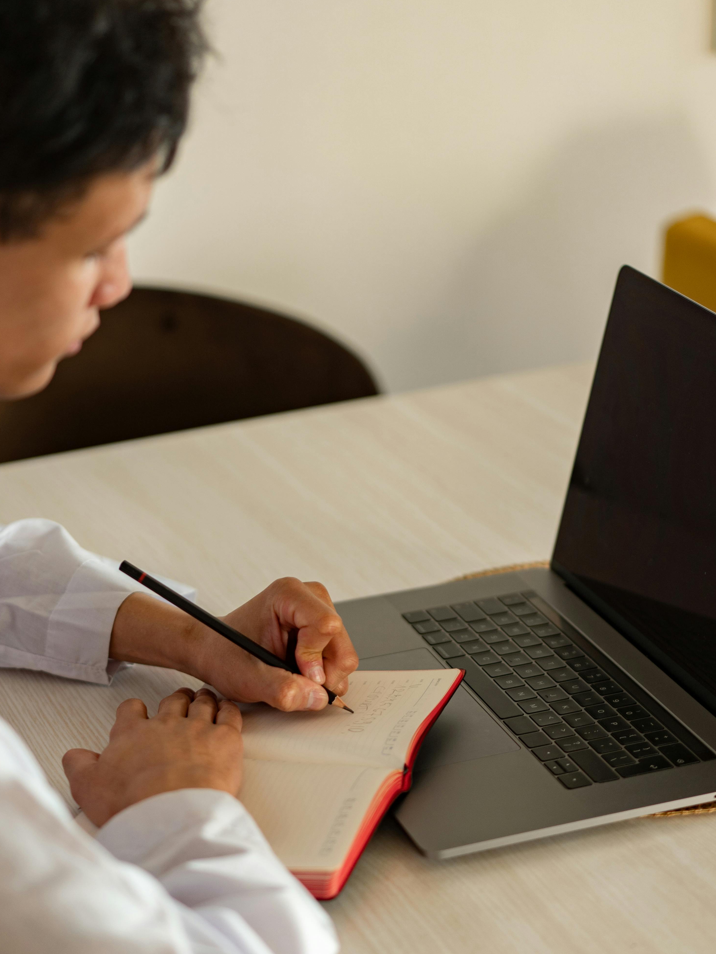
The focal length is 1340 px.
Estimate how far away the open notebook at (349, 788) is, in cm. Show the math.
Edges: (459, 670), (311, 894)
Real size ≈ 17.6 cm
Size in the image = √((459 − 311)² + (894 − 670)²) = 268 px
Depth = focal length × real size / size in the image = 1340 × 17.6 / 268 = 88.0 cm
